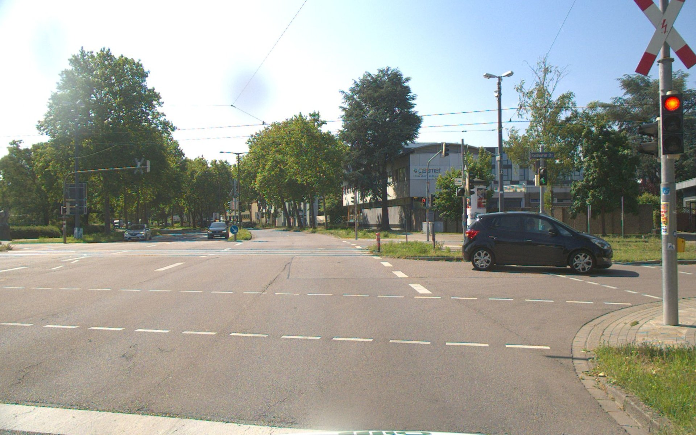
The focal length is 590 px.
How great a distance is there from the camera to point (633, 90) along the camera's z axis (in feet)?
231

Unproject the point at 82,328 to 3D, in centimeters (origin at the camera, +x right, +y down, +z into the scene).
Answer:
(-370, 149, 798)

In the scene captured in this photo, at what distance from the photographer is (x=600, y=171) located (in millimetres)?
42753

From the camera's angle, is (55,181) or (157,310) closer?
(157,310)

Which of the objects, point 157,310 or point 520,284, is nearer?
point 157,310

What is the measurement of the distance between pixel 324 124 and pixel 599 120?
28.4 meters

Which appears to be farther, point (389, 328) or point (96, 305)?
point (96, 305)

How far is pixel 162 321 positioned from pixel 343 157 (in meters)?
53.3

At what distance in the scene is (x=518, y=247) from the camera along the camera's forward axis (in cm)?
1612

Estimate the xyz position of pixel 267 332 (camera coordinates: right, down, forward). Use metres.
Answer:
(-1.15, 1.50, 7.76)

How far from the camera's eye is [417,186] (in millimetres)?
66793

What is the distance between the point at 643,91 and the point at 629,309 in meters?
65.7

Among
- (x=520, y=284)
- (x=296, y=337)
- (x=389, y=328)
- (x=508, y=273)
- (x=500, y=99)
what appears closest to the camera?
(x=296, y=337)

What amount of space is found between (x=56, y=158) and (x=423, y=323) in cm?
5790

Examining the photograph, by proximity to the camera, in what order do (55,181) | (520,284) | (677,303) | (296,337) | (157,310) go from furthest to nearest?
1. (55,181)
2. (520,284)
3. (677,303)
4. (157,310)
5. (296,337)

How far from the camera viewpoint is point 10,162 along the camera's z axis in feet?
255

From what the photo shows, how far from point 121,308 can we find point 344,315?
3.89m

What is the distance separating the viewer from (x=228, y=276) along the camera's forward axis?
1536cm

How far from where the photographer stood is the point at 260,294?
1165cm

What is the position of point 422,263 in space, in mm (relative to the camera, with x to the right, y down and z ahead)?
(2204, 1495, 18622)

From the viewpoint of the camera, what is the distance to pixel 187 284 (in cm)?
1348

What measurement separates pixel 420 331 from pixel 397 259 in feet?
41.1

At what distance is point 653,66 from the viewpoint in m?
8.52
